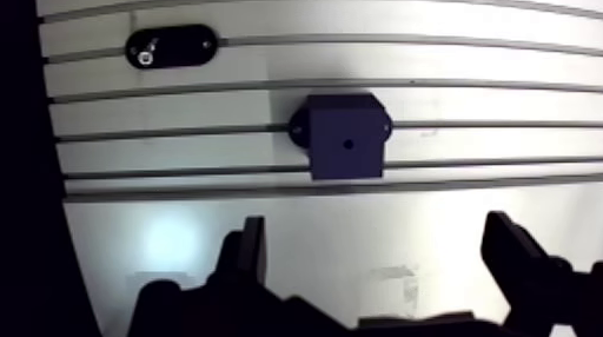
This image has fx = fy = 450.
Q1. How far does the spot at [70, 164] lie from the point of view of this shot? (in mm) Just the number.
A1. 515

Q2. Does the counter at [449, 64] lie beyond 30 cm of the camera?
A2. yes

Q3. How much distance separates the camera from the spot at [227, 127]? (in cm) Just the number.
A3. 51.5

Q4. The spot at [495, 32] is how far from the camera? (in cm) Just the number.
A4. 48.0

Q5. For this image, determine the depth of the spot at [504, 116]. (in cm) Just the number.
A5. 51.7

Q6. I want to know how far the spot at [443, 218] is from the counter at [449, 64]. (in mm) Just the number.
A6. 194

